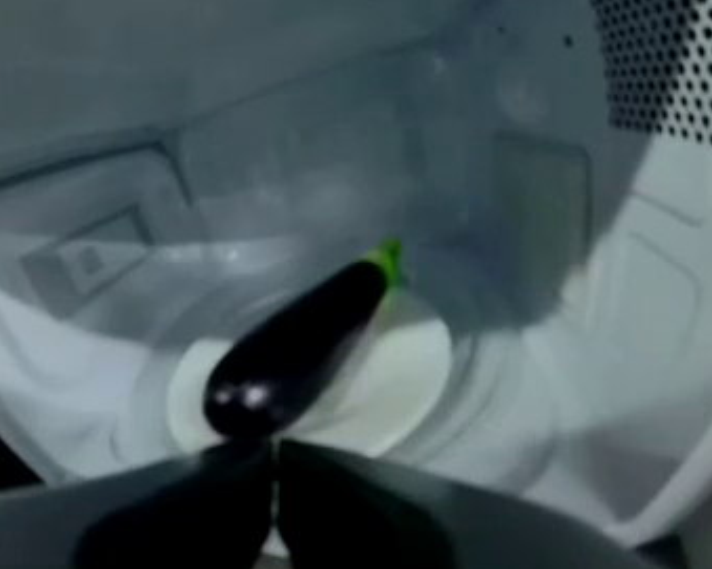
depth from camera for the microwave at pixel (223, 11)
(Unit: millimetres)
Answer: 122 millimetres
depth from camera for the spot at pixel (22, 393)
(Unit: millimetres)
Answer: 109 millimetres
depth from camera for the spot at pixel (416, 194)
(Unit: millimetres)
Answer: 287 millimetres
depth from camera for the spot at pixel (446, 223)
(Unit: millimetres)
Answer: 294 millimetres
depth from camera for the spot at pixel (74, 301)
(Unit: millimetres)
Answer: 171 millimetres
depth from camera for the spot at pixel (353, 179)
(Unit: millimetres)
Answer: 285 millimetres
